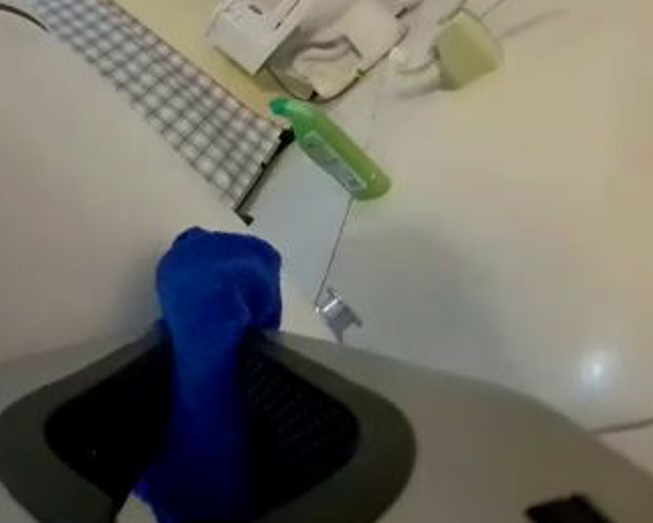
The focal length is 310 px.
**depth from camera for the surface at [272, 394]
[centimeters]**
Approximately 9.6cm.

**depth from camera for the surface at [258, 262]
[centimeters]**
Approximately 12.2cm.

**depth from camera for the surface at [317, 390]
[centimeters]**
Approximately 7.9cm.

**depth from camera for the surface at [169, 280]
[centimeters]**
Approximately 10.7cm.

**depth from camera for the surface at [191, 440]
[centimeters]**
Approximately 9.9cm.

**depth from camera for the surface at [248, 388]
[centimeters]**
Approximately 10.8cm.

